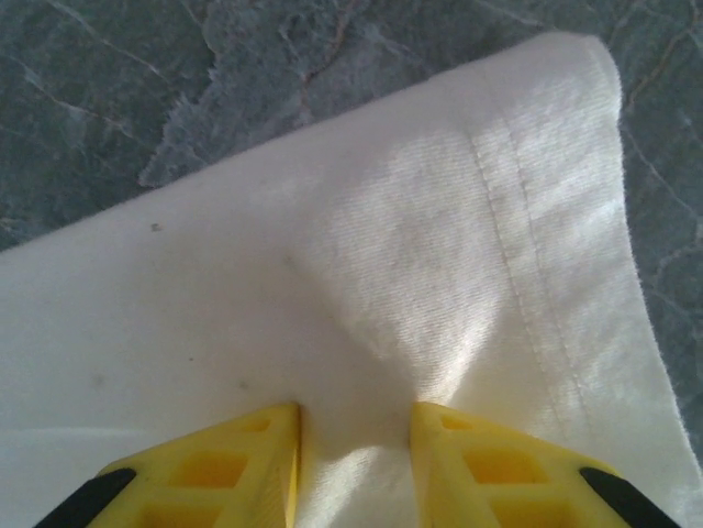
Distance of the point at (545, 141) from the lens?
8.0 centimeters.
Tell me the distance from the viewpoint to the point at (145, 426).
9.0 centimeters.
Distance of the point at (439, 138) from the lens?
8.0 centimeters.
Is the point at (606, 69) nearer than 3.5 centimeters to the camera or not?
No.
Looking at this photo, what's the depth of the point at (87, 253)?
8.5 centimeters.
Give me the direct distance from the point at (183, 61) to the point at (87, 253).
4.3 centimeters.
